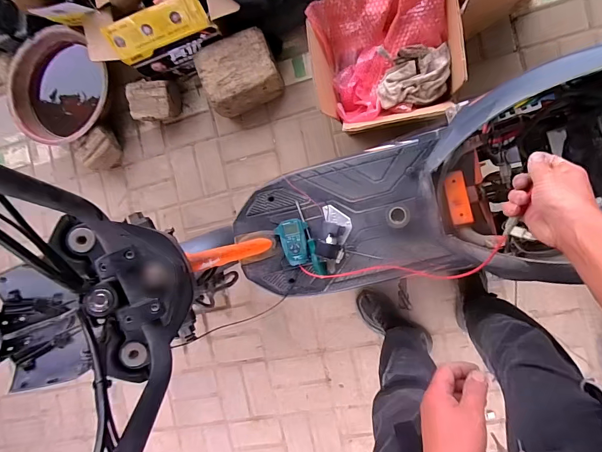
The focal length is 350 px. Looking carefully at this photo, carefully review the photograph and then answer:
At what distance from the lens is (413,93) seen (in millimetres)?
875

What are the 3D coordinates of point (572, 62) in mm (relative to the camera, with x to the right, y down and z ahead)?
(356, -214, 460)

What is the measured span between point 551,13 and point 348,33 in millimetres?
630

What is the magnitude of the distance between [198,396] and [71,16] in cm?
125.0

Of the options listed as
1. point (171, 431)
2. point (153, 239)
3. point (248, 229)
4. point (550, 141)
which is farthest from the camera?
point (171, 431)

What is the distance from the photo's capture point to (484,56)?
1.050 metres

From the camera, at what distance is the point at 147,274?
1.383 ft

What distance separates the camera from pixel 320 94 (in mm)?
919

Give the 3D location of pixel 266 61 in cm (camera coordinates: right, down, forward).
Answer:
(-10.2, -48.0, 103.0)

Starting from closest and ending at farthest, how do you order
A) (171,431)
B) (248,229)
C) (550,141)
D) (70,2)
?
(550,141) → (248,229) → (70,2) → (171,431)

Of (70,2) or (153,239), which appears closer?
(153,239)

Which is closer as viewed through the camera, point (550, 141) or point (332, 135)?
point (550, 141)

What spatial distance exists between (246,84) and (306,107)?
20.1cm

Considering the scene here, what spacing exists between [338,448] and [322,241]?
752 millimetres

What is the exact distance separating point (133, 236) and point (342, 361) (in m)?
0.882

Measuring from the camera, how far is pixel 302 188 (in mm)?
845

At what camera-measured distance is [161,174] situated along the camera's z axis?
121.2 cm

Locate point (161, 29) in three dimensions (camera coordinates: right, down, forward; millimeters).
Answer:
(-391, -550, 991)

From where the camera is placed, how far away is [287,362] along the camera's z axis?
1164 millimetres

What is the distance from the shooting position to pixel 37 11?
3.379 feet

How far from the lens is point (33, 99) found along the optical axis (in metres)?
1.177

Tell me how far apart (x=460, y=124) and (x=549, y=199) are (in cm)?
22.0

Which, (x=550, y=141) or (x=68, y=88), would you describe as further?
(x=68, y=88)
